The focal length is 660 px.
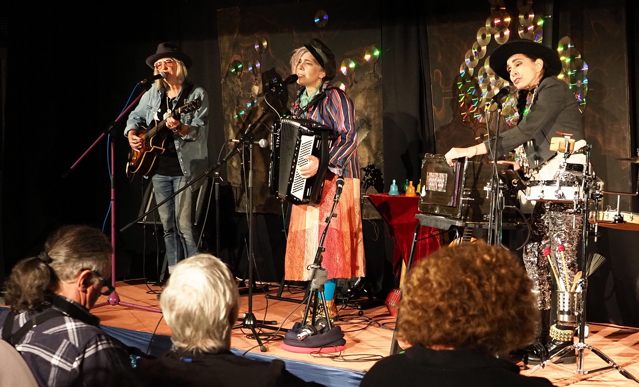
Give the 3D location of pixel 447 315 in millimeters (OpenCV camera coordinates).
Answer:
(299, 285, 1538)

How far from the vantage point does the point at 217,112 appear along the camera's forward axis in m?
6.65

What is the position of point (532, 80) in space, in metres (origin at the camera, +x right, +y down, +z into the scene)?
(1.34, -0.71, 4.15)

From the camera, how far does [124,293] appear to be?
6.00m

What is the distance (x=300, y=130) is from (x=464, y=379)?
9.76 ft

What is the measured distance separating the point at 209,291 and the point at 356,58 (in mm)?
4427

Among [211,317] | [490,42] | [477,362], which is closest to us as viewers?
[477,362]

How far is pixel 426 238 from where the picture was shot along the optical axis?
4473 millimetres

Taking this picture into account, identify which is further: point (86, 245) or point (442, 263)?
point (86, 245)

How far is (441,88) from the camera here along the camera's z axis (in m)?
5.57

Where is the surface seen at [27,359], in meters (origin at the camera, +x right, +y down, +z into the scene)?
(-0.89, 0.50, 2.01)

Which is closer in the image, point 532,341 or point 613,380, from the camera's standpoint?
point 532,341

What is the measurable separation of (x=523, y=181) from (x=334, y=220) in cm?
125

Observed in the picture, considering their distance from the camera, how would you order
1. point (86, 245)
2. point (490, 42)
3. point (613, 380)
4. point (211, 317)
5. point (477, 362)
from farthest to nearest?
point (490, 42)
point (613, 380)
point (86, 245)
point (211, 317)
point (477, 362)

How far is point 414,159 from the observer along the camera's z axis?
18.8ft

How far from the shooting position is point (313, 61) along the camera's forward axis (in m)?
4.75

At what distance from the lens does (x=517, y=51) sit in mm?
4199

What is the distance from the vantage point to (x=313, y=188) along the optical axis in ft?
14.1

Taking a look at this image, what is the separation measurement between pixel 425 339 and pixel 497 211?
2301mm

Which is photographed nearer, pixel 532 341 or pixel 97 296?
pixel 532 341

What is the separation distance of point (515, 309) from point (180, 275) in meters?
0.91

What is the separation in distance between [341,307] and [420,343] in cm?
385

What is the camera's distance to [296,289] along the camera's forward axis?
6.30m
